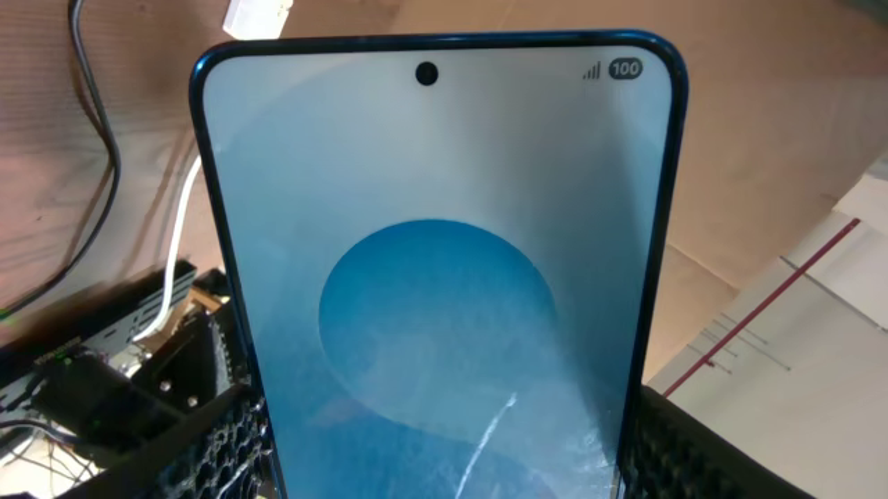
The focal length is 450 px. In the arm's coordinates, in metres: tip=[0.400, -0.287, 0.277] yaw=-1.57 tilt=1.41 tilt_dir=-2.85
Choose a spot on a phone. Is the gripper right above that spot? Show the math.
Phone: pixel (439, 167)
Going straight down, the gripper lands at: (442, 408)
Offset right in the picture ≈ 0.042 m
Offset up in the picture ≈ 0.015 m
Picture right, in the arm's axes = (cos(yaw), sin(yaw)) = (cos(-1.57), sin(-1.57)) = (0.001, -1.000)
Picture up, in the arm's axes = (-sin(yaw), cos(yaw)) = (1.000, 0.001)
Move = offset right × picture right + offset up × picture up = 0.042 × (0.001, -1.000) + 0.015 × (1.000, 0.001) = (0.015, -0.042) m
New position = tip + move = (0.400, -0.287) + (0.015, -0.042) = (0.415, -0.329) m
Length of the move = √(0.015² + (-0.042)²) = 0.045 m
Lined up (within 0.02 m)? 0.045 ≥ 0.02, so no
